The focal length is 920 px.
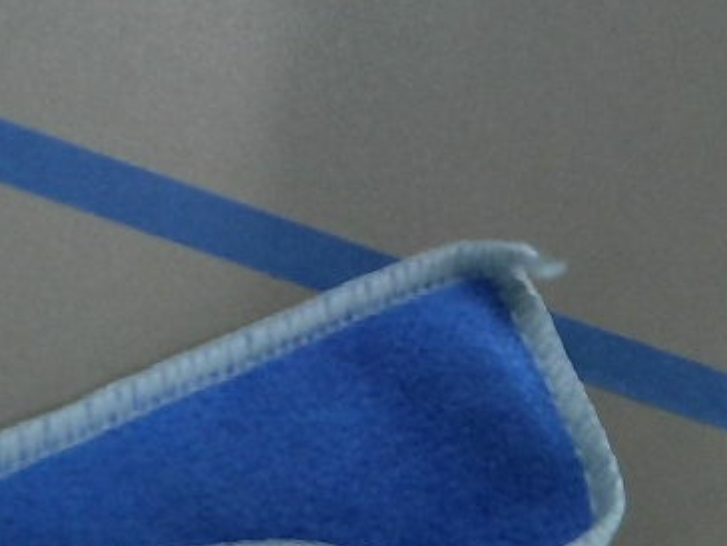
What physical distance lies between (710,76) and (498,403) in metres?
0.076

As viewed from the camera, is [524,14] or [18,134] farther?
[524,14]

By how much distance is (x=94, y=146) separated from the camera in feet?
0.506

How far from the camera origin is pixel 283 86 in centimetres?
16.2

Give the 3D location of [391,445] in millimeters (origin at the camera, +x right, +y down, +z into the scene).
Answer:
(5, 29, 156)

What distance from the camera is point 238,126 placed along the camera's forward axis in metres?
0.160

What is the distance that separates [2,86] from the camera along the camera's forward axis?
0.498ft

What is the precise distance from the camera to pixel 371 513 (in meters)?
0.154

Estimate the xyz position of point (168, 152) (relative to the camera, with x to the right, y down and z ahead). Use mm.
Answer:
(-33, -21, 157)

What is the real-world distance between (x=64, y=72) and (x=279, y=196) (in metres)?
0.042

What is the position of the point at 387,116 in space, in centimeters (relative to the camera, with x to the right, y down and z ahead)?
(0.4, -2.8, 16.5)

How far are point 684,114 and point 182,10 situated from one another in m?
0.095

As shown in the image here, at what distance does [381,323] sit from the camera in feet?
0.524

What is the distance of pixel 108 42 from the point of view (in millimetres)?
156

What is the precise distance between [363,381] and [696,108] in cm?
8.3

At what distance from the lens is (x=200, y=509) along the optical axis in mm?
150

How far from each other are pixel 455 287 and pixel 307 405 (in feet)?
0.109

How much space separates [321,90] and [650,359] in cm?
7.8

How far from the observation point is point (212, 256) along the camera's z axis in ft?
0.516
